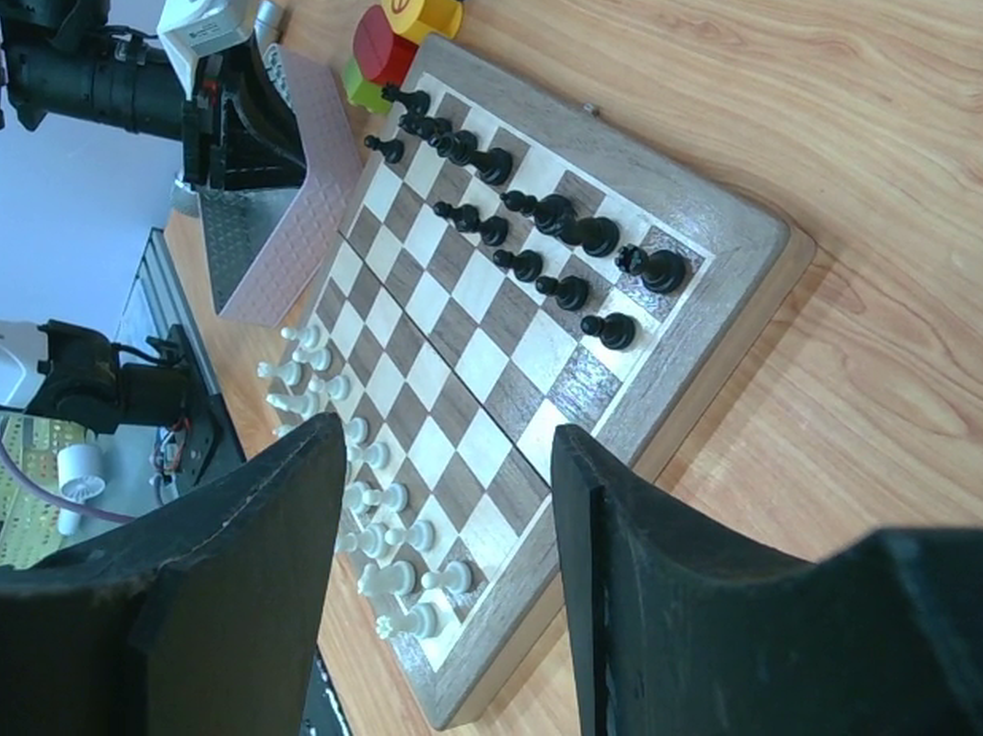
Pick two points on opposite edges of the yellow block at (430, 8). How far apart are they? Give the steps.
Real size ~ 5.4 cm
Endpoints: (384, 8), (462, 8)
Size in pixels = 462 - 384 = 78 px
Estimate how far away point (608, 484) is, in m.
0.10
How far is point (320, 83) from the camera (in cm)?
51.6
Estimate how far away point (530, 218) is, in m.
0.34
